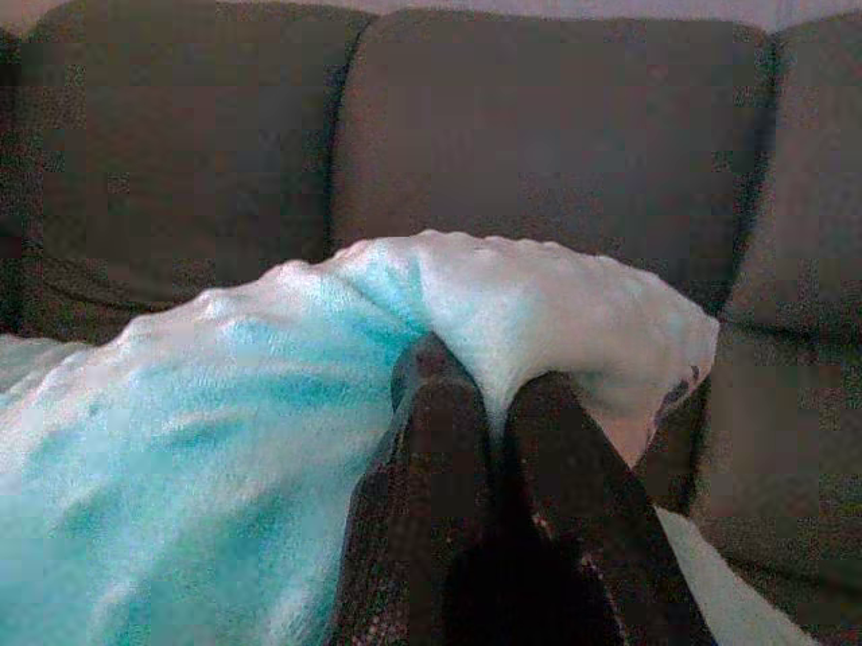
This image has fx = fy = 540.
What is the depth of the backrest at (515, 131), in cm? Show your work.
Physical size ≈ 44.3 cm
Endpoints: (343, 102), (756, 173)
Apparent size = √((756 − 343)² + (173 − 102)²) = 419 px
Depth = focal length × physical size ÷ apparent size = 540 × 44.3 ÷ 419 = 57.1 cm
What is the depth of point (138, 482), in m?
0.081
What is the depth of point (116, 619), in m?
0.070
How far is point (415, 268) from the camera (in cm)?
11.5
